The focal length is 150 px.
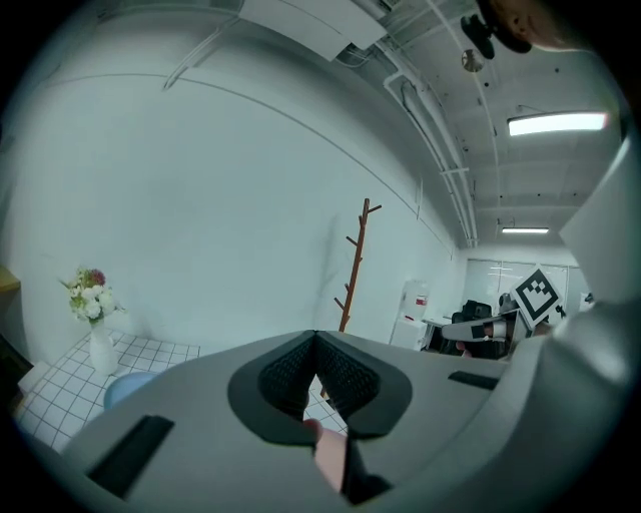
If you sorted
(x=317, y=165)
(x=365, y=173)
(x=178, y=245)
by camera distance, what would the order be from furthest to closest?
(x=365, y=173), (x=317, y=165), (x=178, y=245)

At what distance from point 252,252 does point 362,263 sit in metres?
0.786

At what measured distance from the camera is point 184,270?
0.536 m

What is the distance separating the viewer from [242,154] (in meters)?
0.638

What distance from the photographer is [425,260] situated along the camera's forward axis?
74.15 inches

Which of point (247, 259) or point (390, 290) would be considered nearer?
point (247, 259)

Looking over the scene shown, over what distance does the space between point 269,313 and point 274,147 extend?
916mm

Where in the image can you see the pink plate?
(329, 456)

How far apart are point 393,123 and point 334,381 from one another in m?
2.428

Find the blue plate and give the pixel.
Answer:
(124,386)

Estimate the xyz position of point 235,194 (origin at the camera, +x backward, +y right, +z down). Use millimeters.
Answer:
(-642, -387, -291)

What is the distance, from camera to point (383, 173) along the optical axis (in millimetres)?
1266

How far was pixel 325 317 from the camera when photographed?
95.7 centimetres

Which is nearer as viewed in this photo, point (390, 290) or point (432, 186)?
point (390, 290)

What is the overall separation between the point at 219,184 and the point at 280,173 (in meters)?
0.324

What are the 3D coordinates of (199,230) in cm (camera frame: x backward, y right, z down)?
(-56.6, -51.9, -11.0)

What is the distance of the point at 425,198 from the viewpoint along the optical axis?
73.21 inches

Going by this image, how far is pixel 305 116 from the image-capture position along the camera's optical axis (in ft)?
2.656

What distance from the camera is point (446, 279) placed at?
2701 mm
